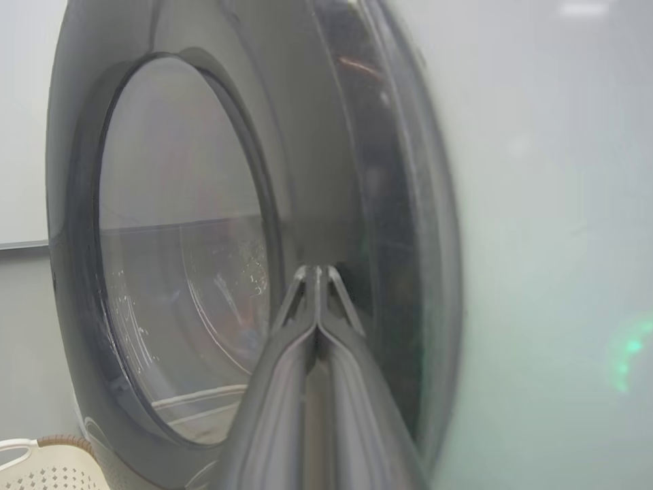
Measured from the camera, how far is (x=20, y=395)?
0.546 m

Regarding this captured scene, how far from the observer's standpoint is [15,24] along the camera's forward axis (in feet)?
2.266

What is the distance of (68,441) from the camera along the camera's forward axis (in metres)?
0.380

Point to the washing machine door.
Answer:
(73, 224)

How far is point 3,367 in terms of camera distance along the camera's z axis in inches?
22.91

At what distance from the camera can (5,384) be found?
0.555 metres

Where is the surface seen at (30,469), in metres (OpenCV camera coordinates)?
(-0.351, 0.268, 0.362)

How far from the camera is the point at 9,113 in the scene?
75.7 cm

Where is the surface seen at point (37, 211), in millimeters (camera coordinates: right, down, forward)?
(-826, -94, 891)

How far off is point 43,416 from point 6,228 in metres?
0.627

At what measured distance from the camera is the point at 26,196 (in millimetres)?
856

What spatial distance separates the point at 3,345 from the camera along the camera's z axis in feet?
2.048
